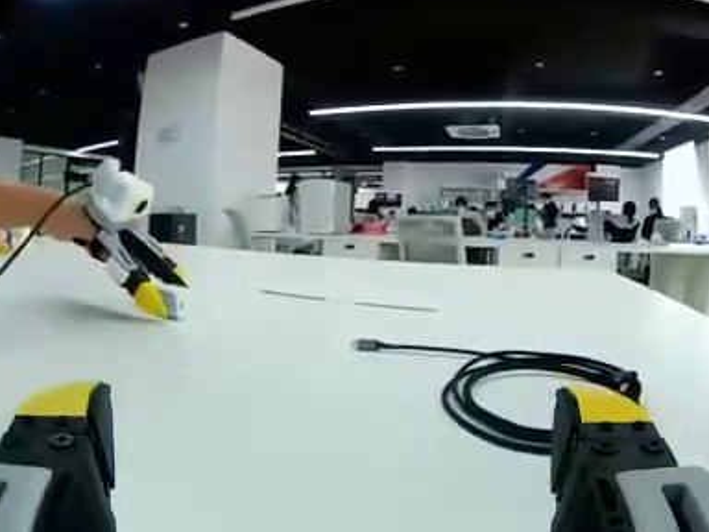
How far is point column 154, row 148 located from point column 233, row 100 (inches)?
Answer: 36.4 inches
Find the distance between point column 233, row 100 and the camera. (Unit: inches)
Answer: 127.2 inches
Point column 516, row 281 is less than 20 inches from camera, true? (Y/N)
Answer: N
Next, the distance between point column 582, row 379 and point column 183, row 479. (Unit: inches)
Answer: 12.0 inches
